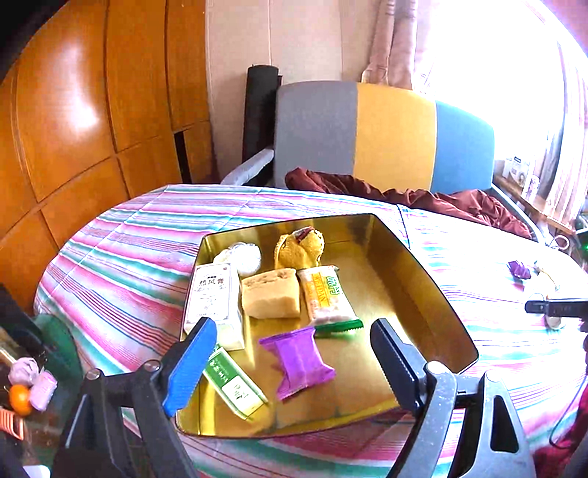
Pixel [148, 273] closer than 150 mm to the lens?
no
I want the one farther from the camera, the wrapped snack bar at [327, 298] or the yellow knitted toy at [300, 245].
the yellow knitted toy
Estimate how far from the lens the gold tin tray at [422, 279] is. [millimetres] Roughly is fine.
247 mm
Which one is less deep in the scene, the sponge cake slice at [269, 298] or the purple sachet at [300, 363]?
the purple sachet
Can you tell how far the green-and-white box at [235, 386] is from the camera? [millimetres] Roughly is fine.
168 mm
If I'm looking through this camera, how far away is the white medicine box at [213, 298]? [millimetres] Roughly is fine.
227 mm
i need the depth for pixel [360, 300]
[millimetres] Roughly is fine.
284 mm
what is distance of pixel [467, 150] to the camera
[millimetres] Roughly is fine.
742 mm
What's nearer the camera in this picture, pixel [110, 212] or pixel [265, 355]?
pixel [265, 355]
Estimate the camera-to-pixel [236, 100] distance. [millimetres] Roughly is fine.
1105 mm
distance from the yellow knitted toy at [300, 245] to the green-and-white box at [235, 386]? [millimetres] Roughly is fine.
201 mm
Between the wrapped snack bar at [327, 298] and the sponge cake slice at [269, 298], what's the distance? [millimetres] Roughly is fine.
67 mm
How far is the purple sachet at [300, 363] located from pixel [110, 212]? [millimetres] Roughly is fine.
750 mm
